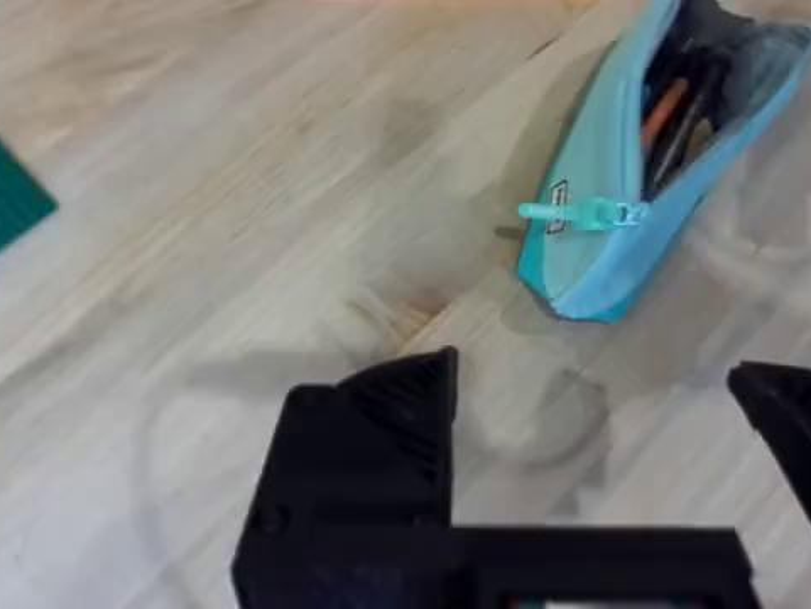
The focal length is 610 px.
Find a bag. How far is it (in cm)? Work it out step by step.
Location: (602, 235)
Edge pixels: (588, 95), (710, 189)
Size in the image = sqrt((710 - 588)**2 + (189 - 95)**2) = 154 px
Real size ~ 9.1 cm
Depth = focal length * real size / size in the image = 610 * 9.1 / 154 = 36.0 cm
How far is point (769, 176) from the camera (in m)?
0.449
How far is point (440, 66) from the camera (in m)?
0.411
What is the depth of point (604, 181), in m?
0.335
